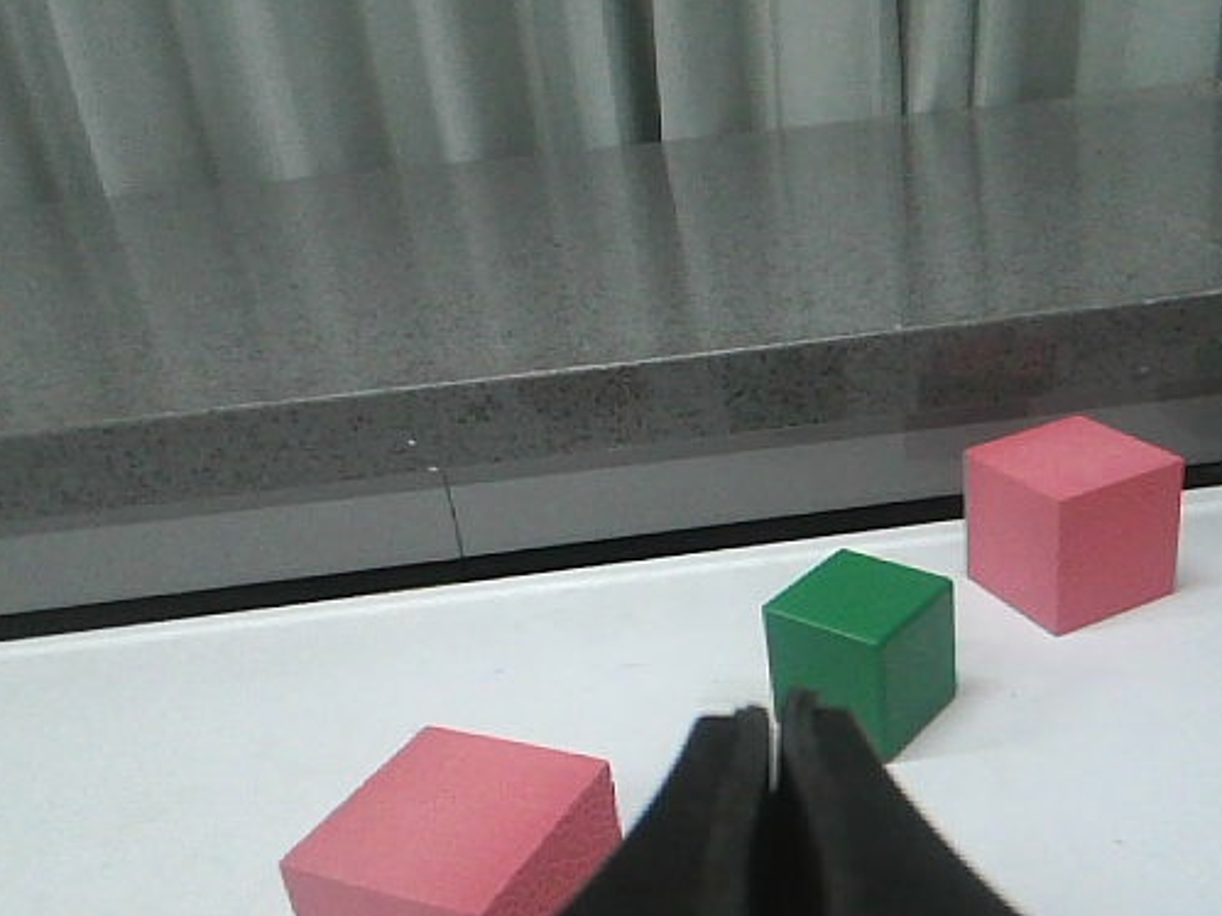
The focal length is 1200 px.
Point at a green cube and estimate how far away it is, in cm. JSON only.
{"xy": [858, 633], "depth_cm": 39.4}
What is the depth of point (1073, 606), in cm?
46.5
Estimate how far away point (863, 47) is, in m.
1.08
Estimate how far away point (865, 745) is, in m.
0.11
